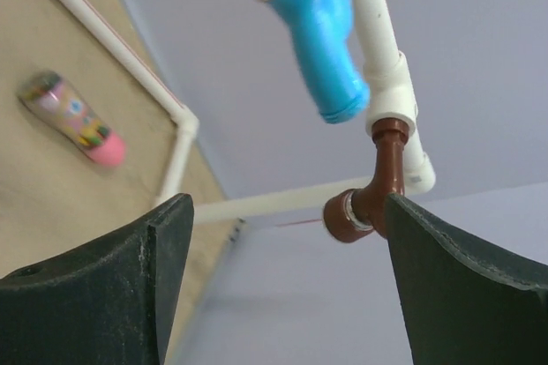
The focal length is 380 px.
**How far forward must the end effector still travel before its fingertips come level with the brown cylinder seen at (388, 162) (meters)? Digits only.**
0.086

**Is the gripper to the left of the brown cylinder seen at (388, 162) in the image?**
yes

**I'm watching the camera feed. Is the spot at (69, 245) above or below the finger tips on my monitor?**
below

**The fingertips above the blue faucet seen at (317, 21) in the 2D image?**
no

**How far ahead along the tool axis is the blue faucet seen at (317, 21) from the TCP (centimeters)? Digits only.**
3.9

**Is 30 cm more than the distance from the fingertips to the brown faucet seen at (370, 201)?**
yes

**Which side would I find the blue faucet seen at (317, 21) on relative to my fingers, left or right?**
right

